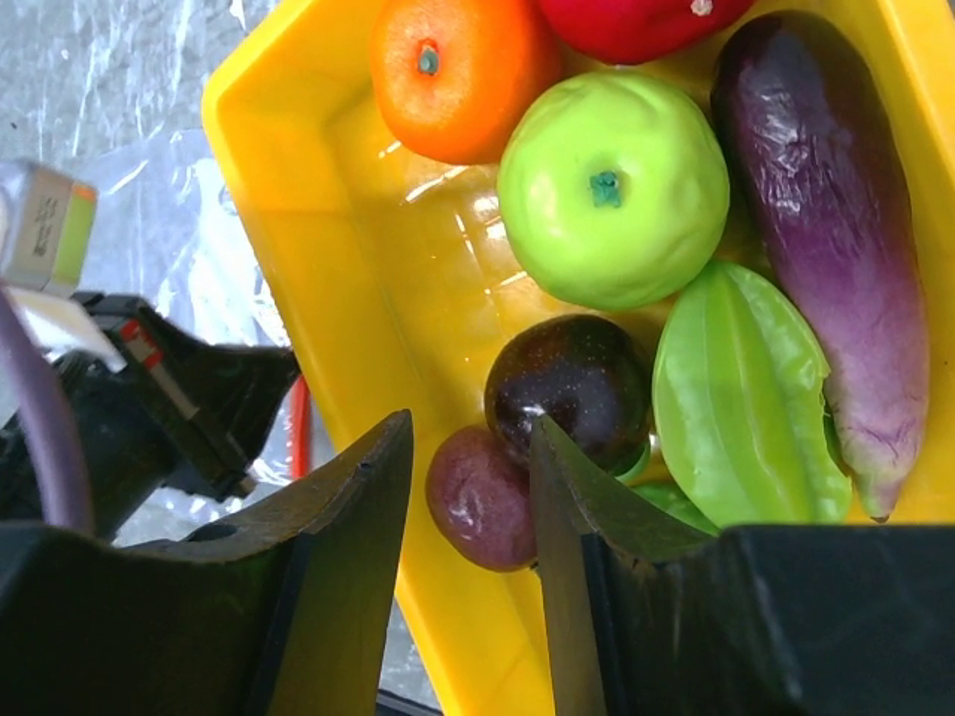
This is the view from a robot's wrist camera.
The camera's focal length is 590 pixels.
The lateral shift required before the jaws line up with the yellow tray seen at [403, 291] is 1.5 inches to the left.
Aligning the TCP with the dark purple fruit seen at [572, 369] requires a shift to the right.
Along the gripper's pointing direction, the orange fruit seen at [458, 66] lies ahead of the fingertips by 5.0 inches.
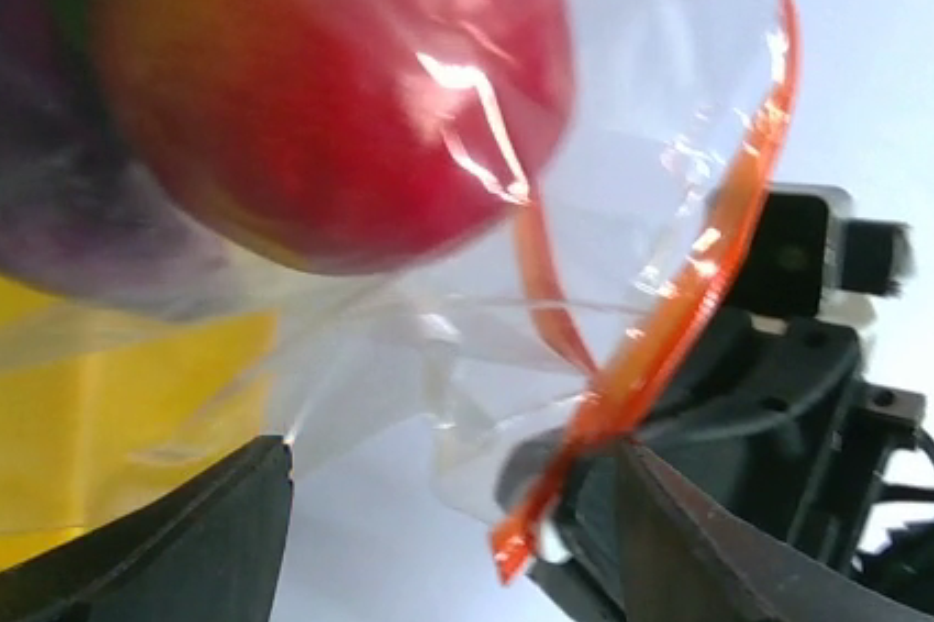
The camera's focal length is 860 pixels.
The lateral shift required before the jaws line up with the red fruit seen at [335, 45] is 0.5 inches to the left.
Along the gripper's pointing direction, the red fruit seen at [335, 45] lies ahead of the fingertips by 0.7 inches.
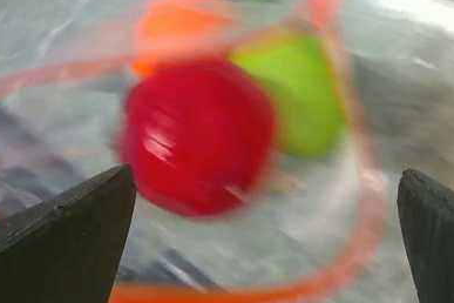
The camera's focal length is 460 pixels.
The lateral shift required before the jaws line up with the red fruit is 1.1 inches to the left.
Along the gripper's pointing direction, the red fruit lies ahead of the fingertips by 1.3 inches.
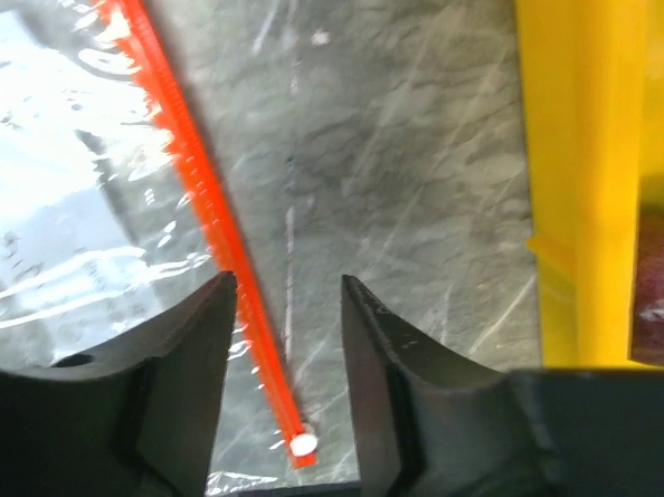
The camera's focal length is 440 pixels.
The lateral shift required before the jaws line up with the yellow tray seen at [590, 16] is 2.8 inches to the right.
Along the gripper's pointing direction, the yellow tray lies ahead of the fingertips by 0.8 inches.
